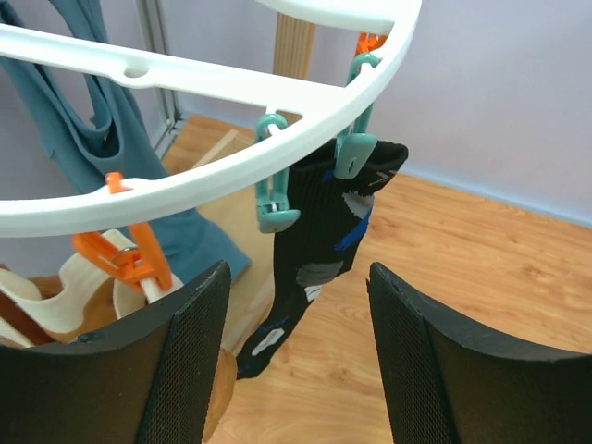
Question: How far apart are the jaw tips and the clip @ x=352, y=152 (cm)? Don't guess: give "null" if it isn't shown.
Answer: About 7.2 cm

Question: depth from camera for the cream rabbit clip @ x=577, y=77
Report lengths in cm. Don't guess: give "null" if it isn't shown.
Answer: null

